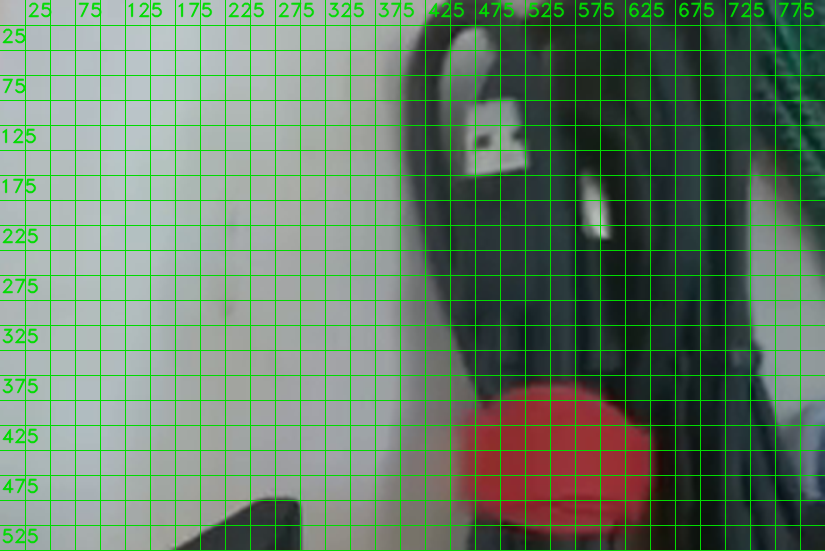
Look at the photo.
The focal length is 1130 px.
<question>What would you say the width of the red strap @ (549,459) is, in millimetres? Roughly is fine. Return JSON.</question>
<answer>{"value_mm": 26}</answer>
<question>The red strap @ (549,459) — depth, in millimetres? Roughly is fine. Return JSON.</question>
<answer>{"value_mm": 152}</answer>
